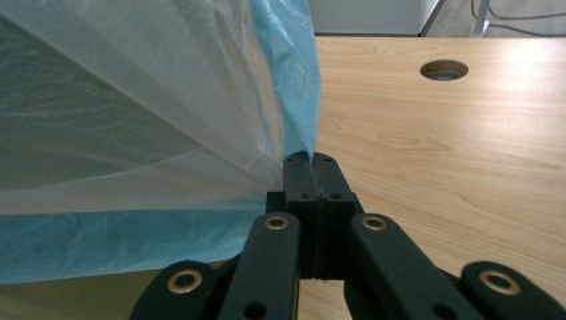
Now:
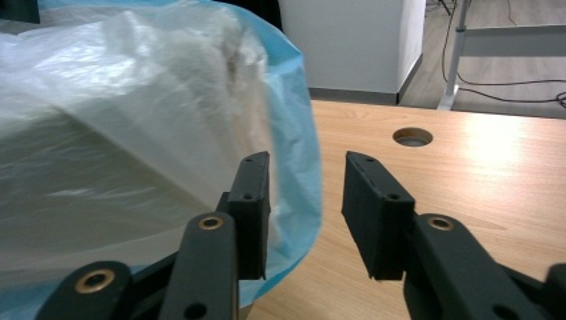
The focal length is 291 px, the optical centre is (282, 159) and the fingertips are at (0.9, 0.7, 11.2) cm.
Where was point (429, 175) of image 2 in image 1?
[463, 111]
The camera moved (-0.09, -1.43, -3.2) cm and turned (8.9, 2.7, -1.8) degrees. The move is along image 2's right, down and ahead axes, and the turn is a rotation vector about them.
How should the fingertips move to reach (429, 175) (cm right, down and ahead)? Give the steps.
In image 1: (463, 111)
Lens distortion: small, but the shift is too small to rely on once the turn is undone
Depth by eye ≈ 32.0 cm
Right of the camera = (x - centre x) · depth / focal length = (429 - 282) · 32.0 / 291 = 16.2 cm
Down from the camera = (y - centre y) · depth / focal length = (175 - 159) · 32.0 / 291 = 1.8 cm
From the fingertips = (right, down, depth) - fingertips = (16.2, 1.8, 32.0) - (0.9, 0.7, 11.2) = (15.3, 1.1, 20.8) cm
Would the fingertips close on that exact spot? no
